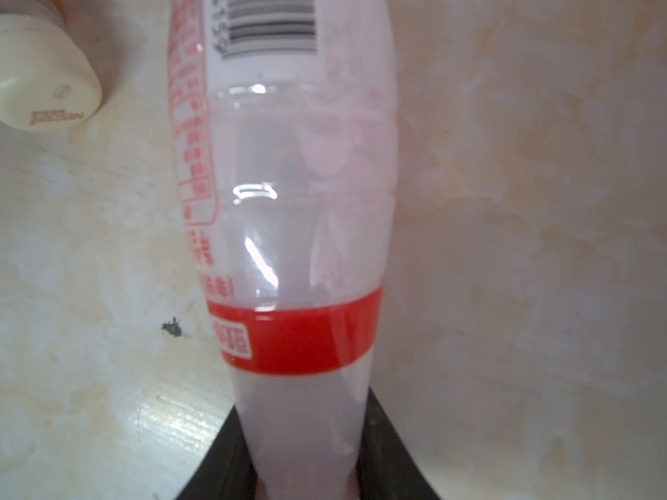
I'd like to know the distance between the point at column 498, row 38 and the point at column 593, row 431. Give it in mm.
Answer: 130 millimetres.
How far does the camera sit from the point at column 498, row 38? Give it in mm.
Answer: 103 millimetres.
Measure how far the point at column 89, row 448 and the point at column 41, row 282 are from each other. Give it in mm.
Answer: 63 millimetres.
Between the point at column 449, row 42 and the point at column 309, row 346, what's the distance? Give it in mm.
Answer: 109 millimetres.
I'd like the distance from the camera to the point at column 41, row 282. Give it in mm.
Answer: 100 millimetres.
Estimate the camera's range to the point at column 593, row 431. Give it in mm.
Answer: 106 millimetres.
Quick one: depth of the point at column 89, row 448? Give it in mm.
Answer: 102 millimetres.
